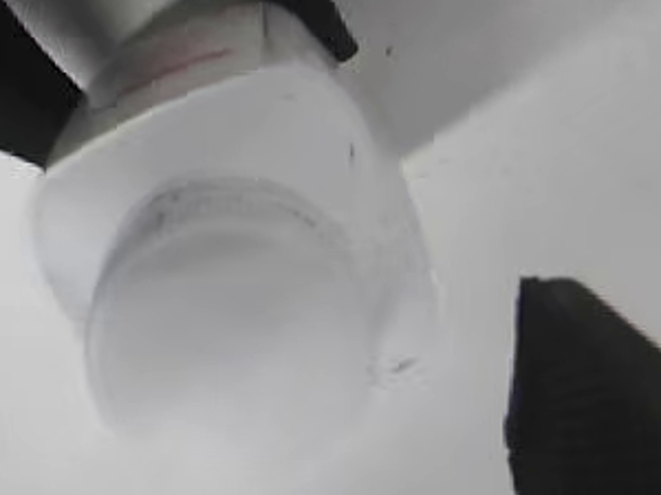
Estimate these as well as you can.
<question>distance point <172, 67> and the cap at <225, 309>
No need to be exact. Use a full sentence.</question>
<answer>Between point <172, 67> and the cap at <225, 309>, the distance is 5 centimeters.</answer>
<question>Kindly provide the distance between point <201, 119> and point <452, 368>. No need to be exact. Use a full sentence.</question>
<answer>The straight-line distance between point <201, 119> and point <452, 368> is 16 centimeters.</answer>
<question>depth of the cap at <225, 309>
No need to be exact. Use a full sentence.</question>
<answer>From where the picture was taken, the cap at <225, 309> is about 15 centimeters away.</answer>
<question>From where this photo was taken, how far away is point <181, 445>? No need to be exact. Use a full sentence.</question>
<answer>In camera coordinates, point <181, 445> has a depth of 16 centimeters.</answer>
